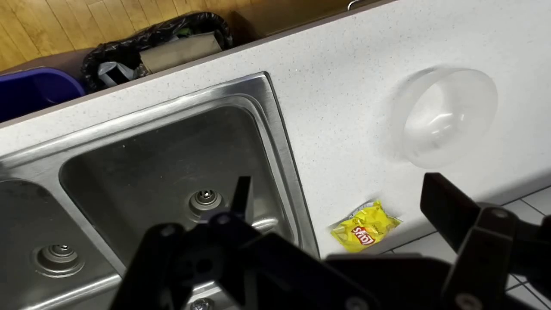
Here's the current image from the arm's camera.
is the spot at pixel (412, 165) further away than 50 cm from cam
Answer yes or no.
yes

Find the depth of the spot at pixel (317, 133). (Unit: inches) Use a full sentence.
In this image, the depth of the spot at pixel (317, 133) is roughly 24.6 in.

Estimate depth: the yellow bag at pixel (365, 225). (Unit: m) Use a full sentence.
Relative to the camera, the yellow bag at pixel (365, 225) sits at a depth of 0.735 m.

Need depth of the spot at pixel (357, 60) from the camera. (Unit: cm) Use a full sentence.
The distance between the lens and the spot at pixel (357, 60) is 57.0 cm.

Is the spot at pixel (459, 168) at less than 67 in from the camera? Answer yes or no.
yes

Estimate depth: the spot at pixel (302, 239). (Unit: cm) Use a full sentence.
The depth of the spot at pixel (302, 239) is 75.1 cm.

